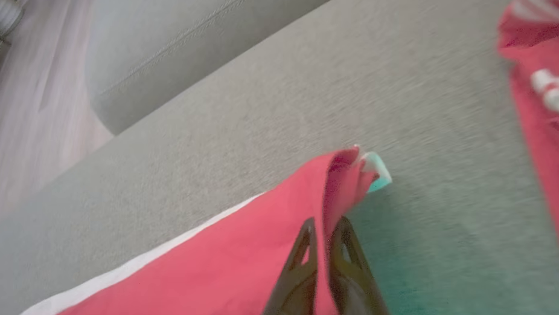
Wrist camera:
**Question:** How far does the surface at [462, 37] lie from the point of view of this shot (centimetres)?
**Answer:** 16.6

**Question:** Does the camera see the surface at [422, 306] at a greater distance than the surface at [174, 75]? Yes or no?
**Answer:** No

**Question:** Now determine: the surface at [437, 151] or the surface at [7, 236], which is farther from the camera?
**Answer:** surface at [7, 236]

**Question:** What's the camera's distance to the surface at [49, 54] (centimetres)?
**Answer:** 203.1

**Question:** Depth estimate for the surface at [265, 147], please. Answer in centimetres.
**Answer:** 20.3

